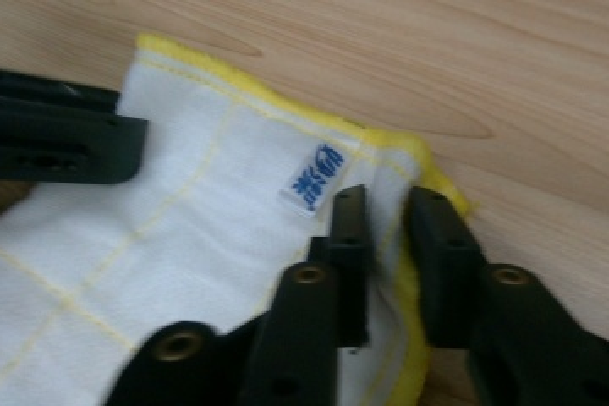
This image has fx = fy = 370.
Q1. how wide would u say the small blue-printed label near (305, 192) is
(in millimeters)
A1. 11 mm

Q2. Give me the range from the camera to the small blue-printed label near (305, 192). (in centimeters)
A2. About 10.1 cm from the camera.

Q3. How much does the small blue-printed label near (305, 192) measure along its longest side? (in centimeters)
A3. Around 2.1 cm long.

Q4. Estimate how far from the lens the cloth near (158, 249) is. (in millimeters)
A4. The camera is 103 mm from the cloth near (158, 249).

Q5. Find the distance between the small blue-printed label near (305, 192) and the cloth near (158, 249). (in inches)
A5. That's roughly 1.8 in.

